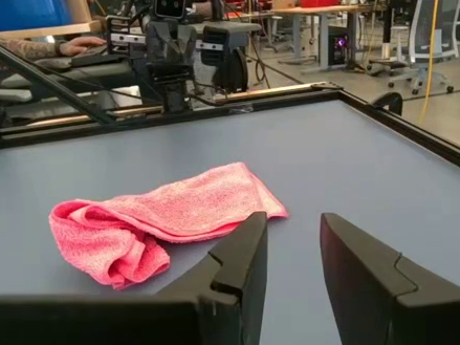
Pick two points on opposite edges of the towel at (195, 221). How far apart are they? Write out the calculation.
Physical size ≈ 22.4 cm
Edges: (60, 252), (280, 202)
Size in pixels = sqrt((280 - 60)^2 + (252 - 202)^2) = 226 px
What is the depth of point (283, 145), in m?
0.577
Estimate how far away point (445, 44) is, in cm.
372.8
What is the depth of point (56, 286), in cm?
30.9
